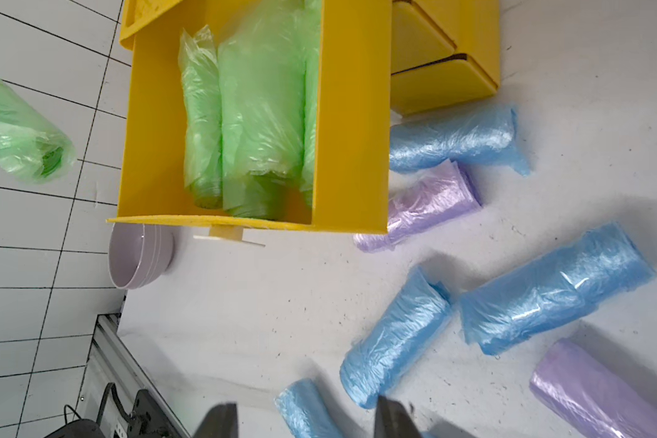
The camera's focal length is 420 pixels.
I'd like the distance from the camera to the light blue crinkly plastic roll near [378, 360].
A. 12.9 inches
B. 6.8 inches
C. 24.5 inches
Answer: A
